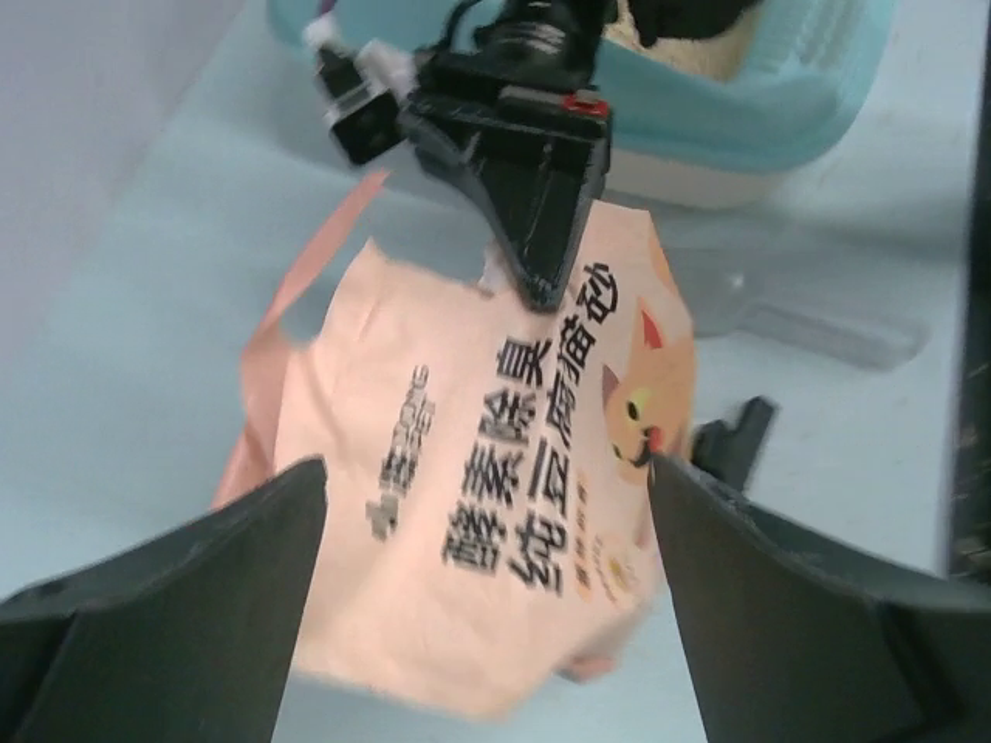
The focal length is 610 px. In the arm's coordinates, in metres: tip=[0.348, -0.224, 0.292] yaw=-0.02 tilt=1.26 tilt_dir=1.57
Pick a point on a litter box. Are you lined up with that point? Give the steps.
Litter box: at (703, 143)
Where the gripper would land if it went straight down: (512, 516)
Offset right in the image ≈ 0.127 m
Offset up in the image ≈ 0.256 m
Image right, in the arm's axes = (cos(yaw), sin(yaw)) = (cos(-0.02), sin(-0.02)) = (1.000, -0.020)
Image up, in the arm's axes = (-sin(yaw), cos(yaw)) = (0.020, 1.000)
Move = offset right × image right + offset up × image up = 0.127 × (1.000, -0.020) + 0.256 × (0.020, 1.000) = (0.132, 0.253) m
New position = tip + move = (0.348, -0.224) + (0.132, 0.253) = (0.480, 0.029) m
Distance to move = √(0.132² + 0.253²) = 0.285 m
Lined up (within 0.02 m)? 0.285 ≥ 0.02, so no
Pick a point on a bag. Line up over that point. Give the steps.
Bag: at (486, 432)
Where the gripper would land if it went straight down: (512, 516)
Offset right in the image ≈ -0.011 m
Offset up in the image ≈ 0.036 m
Image right, in the arm's axes = (cos(yaw), sin(yaw)) = (cos(-0.02), sin(-0.02)) = (1.000, -0.020)
Image up, in the arm's axes = (-sin(yaw), cos(yaw)) = (0.020, 1.000)
Move = offset right × image right + offset up × image up = -0.011 × (1.000, -0.020) + 0.036 × (0.020, 1.000) = (-0.010, 0.036) m
New position = tip + move = (0.348, -0.224) + (-0.010, 0.036) = (0.338, -0.188) m
Distance to move = √((-0.010)² + 0.036²) = 0.037 m
Lined up before moving (within 0.02 m)? 0.037 ≥ 0.02, so no
